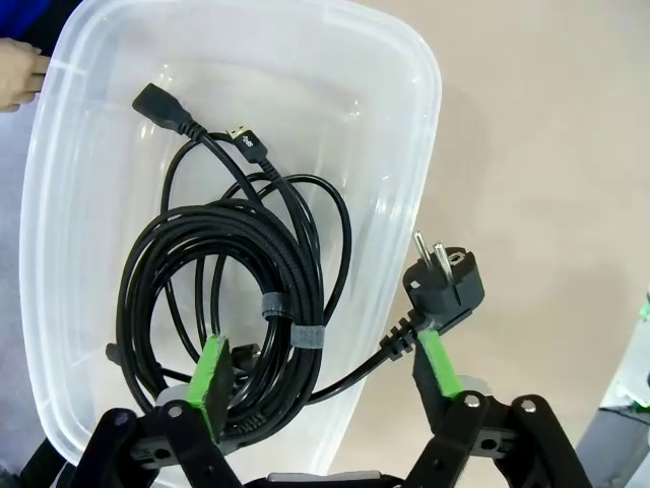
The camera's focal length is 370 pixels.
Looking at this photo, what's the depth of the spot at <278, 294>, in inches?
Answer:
7.4 in
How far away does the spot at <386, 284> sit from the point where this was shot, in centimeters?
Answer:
17.7 cm
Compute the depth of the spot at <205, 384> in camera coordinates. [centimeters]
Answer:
11.2 cm
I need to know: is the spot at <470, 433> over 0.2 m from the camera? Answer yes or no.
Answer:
no
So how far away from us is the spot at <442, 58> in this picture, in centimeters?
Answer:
25.7 cm
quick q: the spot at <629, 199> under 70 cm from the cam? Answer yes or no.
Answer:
yes
